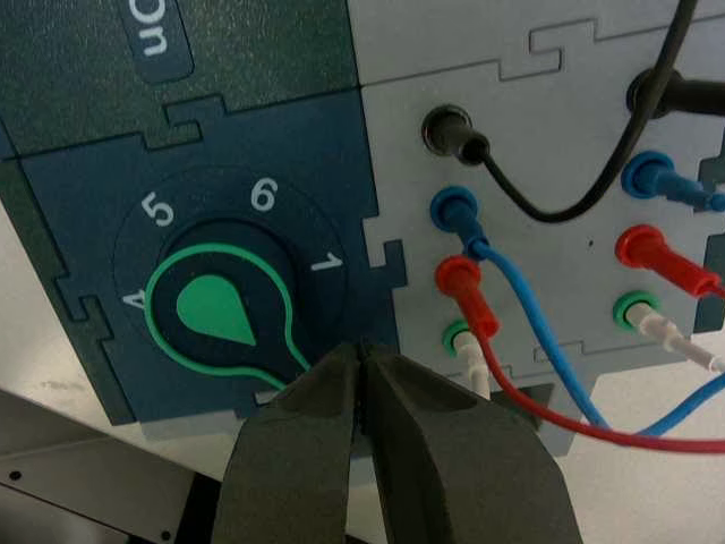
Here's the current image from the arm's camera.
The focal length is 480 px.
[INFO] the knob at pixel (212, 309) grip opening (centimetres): 4.1
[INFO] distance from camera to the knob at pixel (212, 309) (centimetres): 13.2
